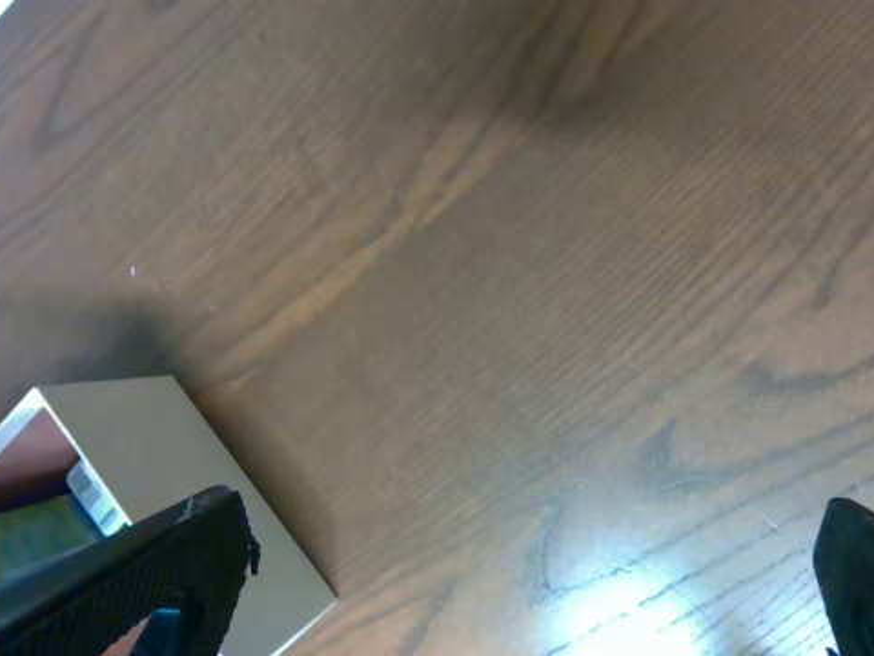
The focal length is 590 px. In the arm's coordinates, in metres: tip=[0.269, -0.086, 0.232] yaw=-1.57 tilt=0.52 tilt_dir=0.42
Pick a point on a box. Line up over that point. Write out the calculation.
Box: pixel (122, 427)
Going straight down, the gripper lands at: (624, 407)
Error right in the image ≈ -0.278 m
Error up in the image ≈ -0.015 m
Image right, in the arm's axes = (cos(yaw), sin(yaw)) = (cos(-1.57), sin(-1.57)) = (0.001, -1.000)
Image up, in the arm's axes = (-sin(yaw), cos(yaw)) = (1.000, 0.001)
Move = error right × image right + error up × image up = -0.278 × (0.001, -1.000) + (-0.015) × (1.000, 0.001) = (-0.015, 0.278) m
New position = tip + move = (0.269, -0.086) + (-0.015, 0.278) = (0.254, 0.192) m
Length of the move = √((-0.015)² + 0.278²) = 0.278 m
Lined up to begin with (within 0.02 m)? 0.278 ≥ 0.02, so no
